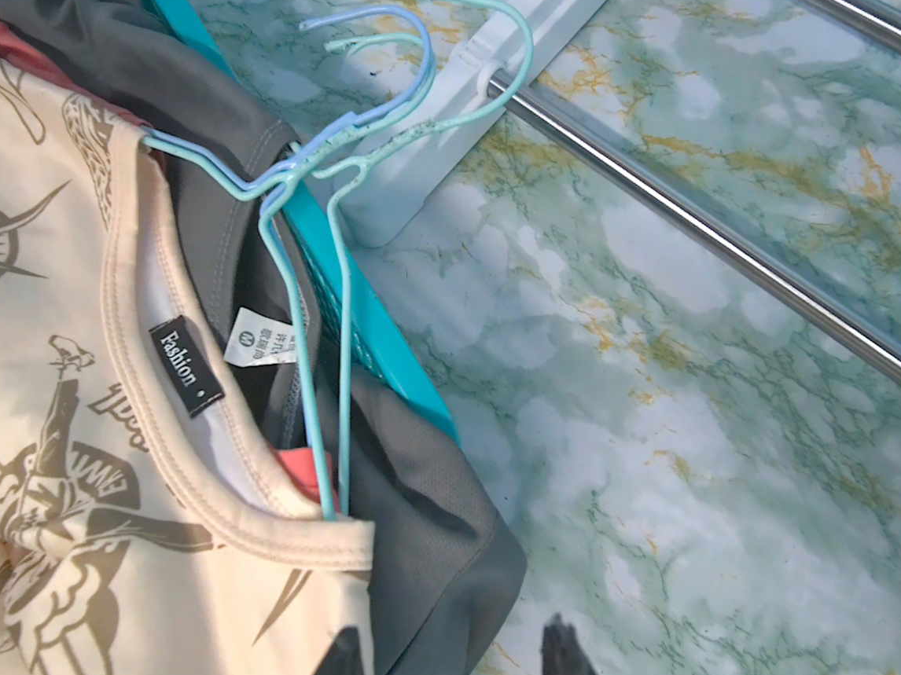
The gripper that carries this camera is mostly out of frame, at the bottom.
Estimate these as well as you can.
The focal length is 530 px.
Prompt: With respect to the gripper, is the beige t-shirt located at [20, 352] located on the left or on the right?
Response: Left

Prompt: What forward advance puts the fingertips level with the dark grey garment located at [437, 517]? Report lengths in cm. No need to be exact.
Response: About 8 cm

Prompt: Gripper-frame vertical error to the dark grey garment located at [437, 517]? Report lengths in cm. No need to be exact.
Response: Down 5 cm

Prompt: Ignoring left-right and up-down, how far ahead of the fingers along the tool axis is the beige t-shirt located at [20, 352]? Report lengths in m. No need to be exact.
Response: About 0.12 m

